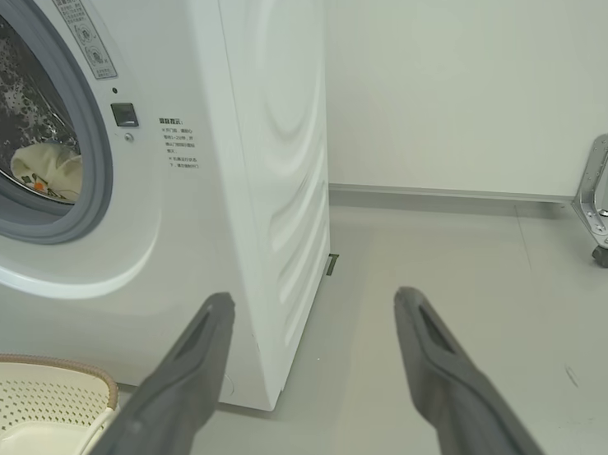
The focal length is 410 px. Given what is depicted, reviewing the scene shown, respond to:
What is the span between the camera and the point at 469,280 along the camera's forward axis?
2.870ft

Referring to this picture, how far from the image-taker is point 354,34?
35.54 inches

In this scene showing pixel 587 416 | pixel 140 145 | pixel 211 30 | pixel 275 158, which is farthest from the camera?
pixel 587 416

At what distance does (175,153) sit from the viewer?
1.247ft

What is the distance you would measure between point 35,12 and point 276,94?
24.1cm

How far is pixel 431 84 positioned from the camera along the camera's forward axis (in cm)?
92.8

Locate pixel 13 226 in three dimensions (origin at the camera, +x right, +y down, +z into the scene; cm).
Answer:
(-37.5, -0.1, 53.1)

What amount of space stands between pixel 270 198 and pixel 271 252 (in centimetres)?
7.4

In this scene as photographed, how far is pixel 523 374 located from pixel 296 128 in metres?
0.550

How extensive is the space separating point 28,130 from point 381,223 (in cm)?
78.3

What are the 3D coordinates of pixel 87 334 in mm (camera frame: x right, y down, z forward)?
(-323, 161, 606)

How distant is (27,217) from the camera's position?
1.771 feet

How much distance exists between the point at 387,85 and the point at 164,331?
0.719m

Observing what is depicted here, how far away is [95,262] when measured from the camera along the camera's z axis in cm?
53.0

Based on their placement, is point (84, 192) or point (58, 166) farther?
point (58, 166)

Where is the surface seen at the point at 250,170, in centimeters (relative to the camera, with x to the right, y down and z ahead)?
(-5.7, -6.0, 44.2)

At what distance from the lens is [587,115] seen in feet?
2.943

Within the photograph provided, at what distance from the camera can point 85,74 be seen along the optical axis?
0.379 metres

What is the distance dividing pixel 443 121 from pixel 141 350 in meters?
0.802

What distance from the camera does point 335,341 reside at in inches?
29.75

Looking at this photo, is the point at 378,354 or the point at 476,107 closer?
the point at 378,354

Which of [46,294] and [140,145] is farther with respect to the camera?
[46,294]

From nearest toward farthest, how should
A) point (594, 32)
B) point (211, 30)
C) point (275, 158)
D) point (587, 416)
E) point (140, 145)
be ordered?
point (211, 30) < point (140, 145) < point (275, 158) < point (587, 416) < point (594, 32)
